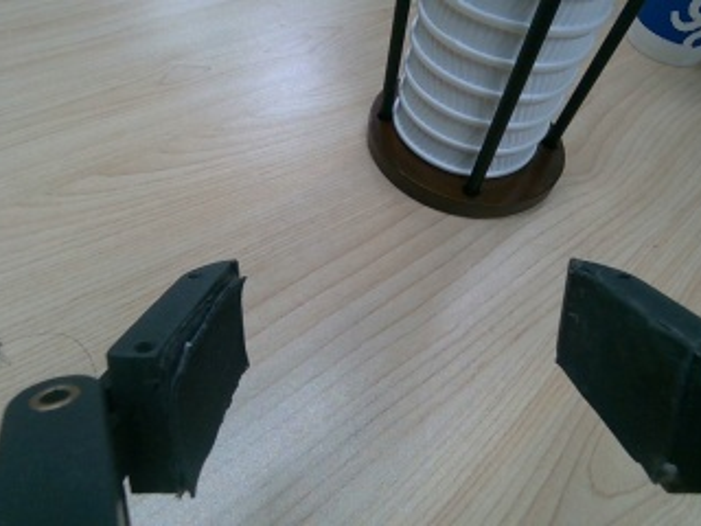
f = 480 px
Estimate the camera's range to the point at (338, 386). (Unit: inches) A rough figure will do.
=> 7 inches
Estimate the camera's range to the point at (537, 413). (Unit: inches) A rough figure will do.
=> 7 inches
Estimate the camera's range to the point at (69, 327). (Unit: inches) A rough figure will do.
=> 7 inches
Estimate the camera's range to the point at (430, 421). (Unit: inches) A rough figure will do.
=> 7 inches
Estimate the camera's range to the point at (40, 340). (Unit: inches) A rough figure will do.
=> 7 inches
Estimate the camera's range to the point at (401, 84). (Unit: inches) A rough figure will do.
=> 9 inches
